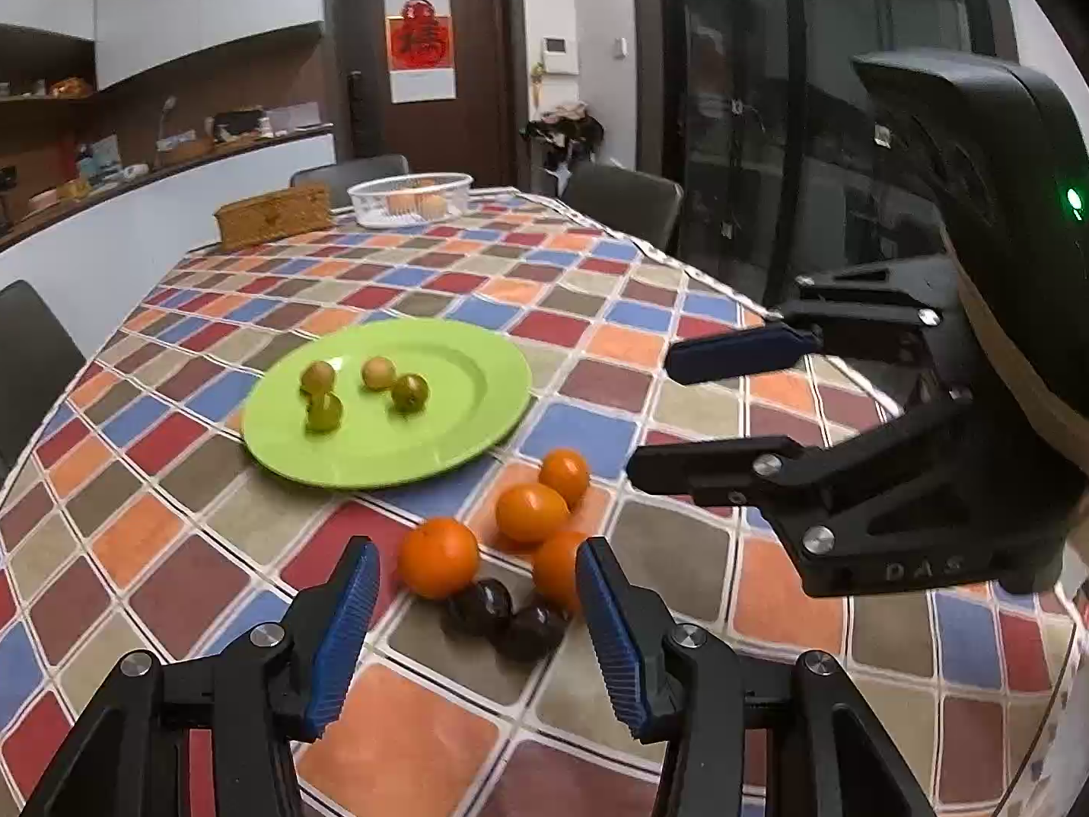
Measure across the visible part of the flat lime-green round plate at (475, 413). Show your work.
True size ≈ 21.8 cm
Opposite edges: (239, 431), (532, 376)
Size in the image = √((532 − 239)² + (431 − 376)²) = 298 px
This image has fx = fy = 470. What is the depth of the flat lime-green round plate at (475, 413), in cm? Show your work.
Depth = focal length × true size ÷ size in the image = 470 × 21.8 ÷ 298 = 34.4 cm
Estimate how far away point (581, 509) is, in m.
0.26
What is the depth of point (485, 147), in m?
2.22
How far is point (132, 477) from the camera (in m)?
0.30
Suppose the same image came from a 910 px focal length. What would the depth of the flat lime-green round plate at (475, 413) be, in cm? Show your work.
Depth = focal length × true size ÷ size in the image = 910 × 21.8 ÷ 298 = 66.6 cm
